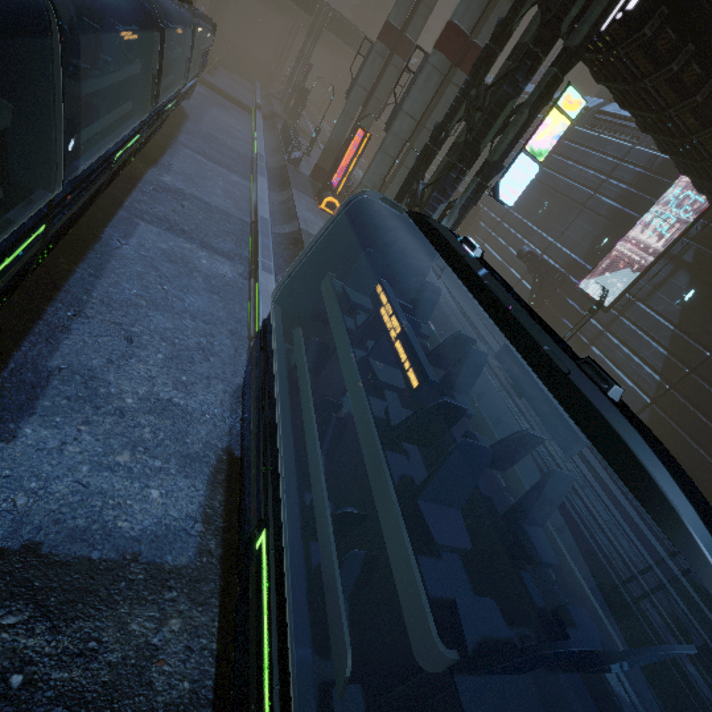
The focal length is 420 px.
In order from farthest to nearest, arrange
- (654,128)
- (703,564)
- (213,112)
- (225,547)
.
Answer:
(213,112), (654,128), (225,547), (703,564)

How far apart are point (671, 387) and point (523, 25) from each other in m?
69.5

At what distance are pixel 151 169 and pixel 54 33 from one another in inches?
556

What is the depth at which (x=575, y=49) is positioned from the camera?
36.7 ft

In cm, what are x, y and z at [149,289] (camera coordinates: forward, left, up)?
(1231, 593, 185)

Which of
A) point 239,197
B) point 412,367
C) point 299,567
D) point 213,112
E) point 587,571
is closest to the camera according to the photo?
point 412,367

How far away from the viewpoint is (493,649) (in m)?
2.81

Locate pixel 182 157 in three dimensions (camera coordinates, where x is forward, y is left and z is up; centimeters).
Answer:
(2313, 916, 1037)

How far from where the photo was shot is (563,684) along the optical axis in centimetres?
330

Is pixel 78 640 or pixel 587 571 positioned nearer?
pixel 78 640

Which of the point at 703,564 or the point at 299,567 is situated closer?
the point at 703,564

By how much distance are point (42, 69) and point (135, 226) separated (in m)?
8.81

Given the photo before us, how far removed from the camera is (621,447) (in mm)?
2916

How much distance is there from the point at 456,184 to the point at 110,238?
10.6 m

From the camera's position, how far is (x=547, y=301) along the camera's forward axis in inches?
1005

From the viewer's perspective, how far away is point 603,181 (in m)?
25.0

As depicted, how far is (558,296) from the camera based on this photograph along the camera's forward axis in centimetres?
2472

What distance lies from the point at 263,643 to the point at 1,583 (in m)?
3.97

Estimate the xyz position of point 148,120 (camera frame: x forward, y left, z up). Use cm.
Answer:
(1507, 711, 798)

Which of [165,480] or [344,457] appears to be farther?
[165,480]

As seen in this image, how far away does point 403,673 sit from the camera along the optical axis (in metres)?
4.64

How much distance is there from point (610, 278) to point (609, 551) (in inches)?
605

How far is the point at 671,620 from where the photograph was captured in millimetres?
11416
